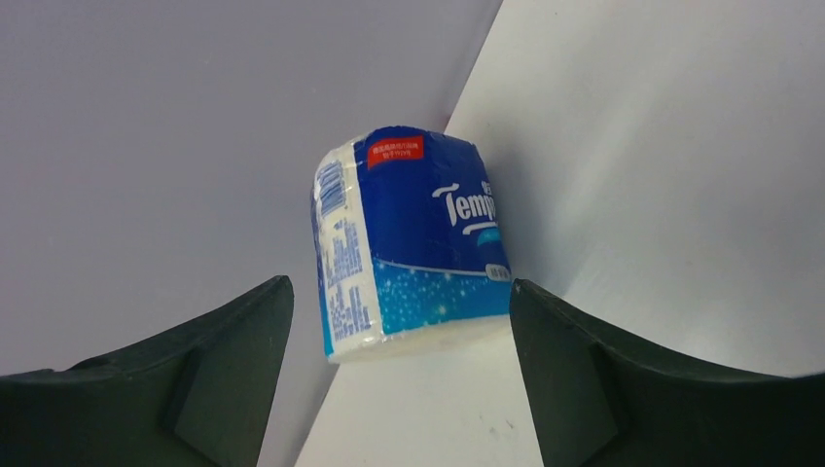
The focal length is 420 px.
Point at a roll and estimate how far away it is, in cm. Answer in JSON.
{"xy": [413, 267], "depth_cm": 20.3}
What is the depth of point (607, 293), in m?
0.210
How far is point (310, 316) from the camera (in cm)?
39.7
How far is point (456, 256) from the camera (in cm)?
21.1
